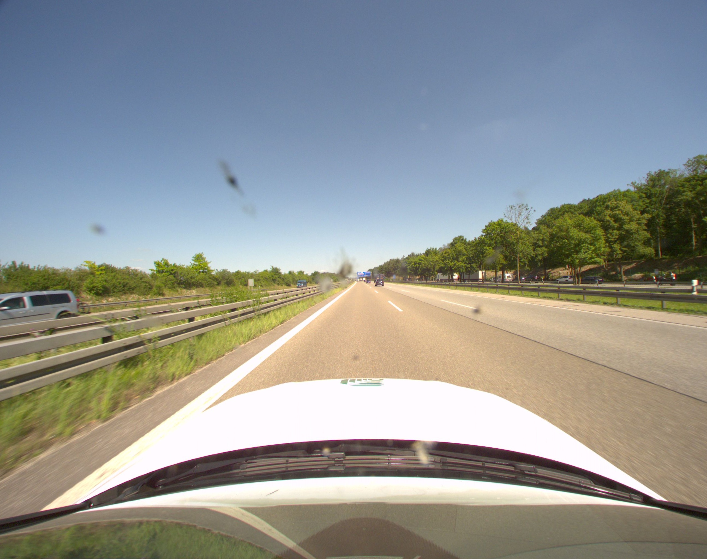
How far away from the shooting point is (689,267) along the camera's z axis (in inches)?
1758

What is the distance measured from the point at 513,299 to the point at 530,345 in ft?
43.4

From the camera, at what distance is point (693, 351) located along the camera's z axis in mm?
5047

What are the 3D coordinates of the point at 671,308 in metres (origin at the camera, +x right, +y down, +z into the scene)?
(12.79, 1.23, 10.81)

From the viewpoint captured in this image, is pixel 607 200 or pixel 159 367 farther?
pixel 607 200

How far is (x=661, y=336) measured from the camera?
250 inches

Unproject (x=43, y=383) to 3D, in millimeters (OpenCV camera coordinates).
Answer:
(-3543, 1177, 2979)

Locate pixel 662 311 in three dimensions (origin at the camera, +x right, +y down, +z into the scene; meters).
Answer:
(11.98, 1.32, 10.42)

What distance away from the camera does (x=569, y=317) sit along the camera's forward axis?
9.46 m

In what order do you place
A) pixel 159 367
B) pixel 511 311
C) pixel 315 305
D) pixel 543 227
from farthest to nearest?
pixel 543 227 > pixel 315 305 > pixel 511 311 > pixel 159 367

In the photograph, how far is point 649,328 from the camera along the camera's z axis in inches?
290

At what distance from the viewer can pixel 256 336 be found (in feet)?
23.7

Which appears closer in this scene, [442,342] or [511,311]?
[442,342]

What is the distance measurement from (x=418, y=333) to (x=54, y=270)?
39.6 meters

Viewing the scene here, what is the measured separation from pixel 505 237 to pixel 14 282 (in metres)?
62.1

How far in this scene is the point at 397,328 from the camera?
805 cm

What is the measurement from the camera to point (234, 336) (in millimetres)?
6406

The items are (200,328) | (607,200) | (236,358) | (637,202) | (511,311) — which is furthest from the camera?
(607,200)

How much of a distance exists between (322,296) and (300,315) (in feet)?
32.6

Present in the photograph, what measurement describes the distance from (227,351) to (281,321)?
12.6 feet

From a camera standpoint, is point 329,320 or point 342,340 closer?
point 342,340

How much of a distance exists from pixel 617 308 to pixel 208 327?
15.8m

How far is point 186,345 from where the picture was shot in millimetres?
4997
